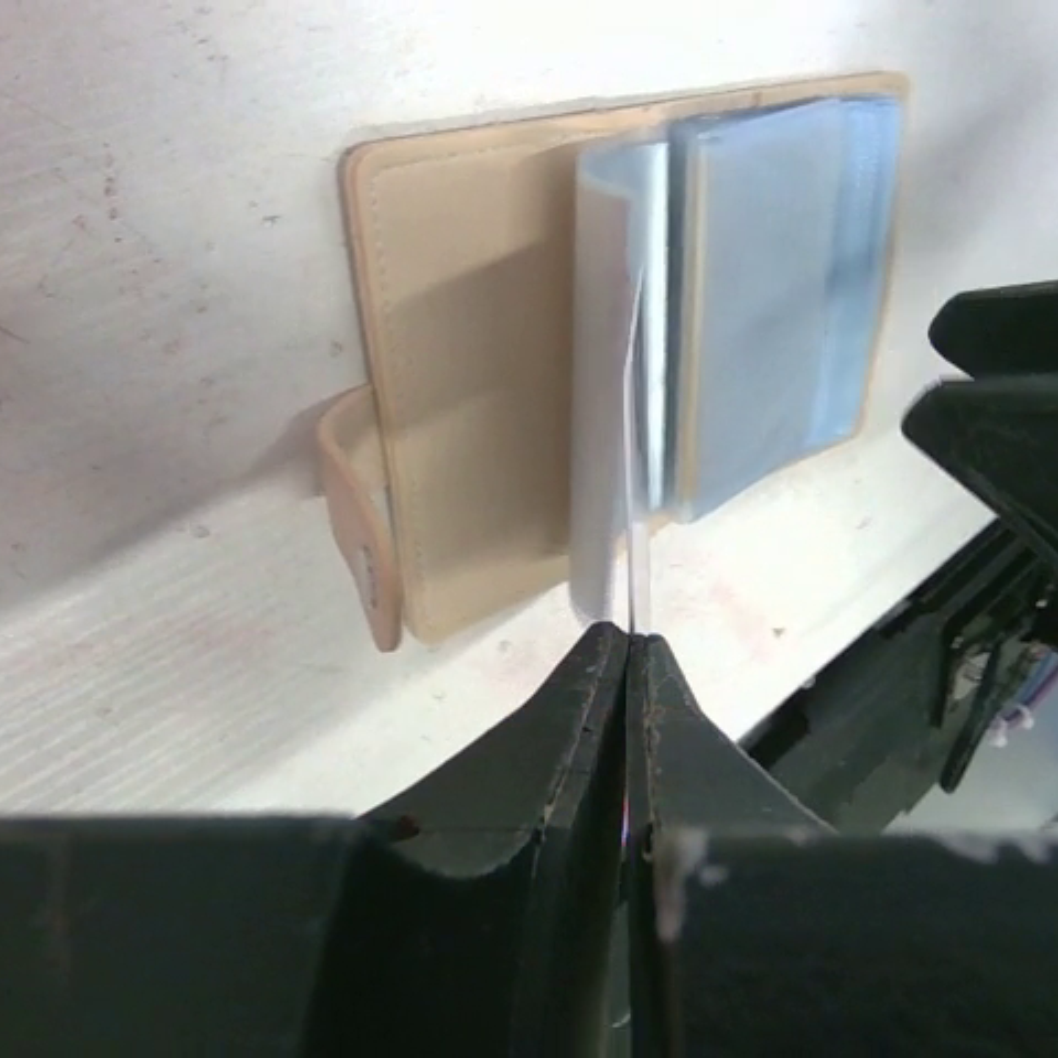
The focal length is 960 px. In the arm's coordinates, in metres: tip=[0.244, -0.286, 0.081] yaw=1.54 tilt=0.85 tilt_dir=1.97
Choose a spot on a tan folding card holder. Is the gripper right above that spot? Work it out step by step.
Tan folding card holder: pixel (441, 439)
Going straight down, the gripper lands at: (405, 507)
Error right in the image ≈ 0.014 m
Error up in the image ≈ 0.007 m
Image right, in the arm's axes = (cos(yaw), sin(yaw)) = (cos(1.54), sin(1.54)) = (0.031, 1.000)
Image up, in the arm's axes = (-sin(yaw), cos(yaw)) = (-1.000, 0.031)
Move = error right × image right + error up × image up = 0.014 × (0.031, 1.000) + 0.007 × (-1.000, 0.031) = (-0.007, 0.014) m
New position = tip + move = (0.244, -0.286) + (-0.007, 0.014) = (0.237, -0.272) m
Distance to move = √((-0.007)² + 0.014²) = 0.016 m
Lined up (within 0.02 m)? 0.016 < 0.02, so yes
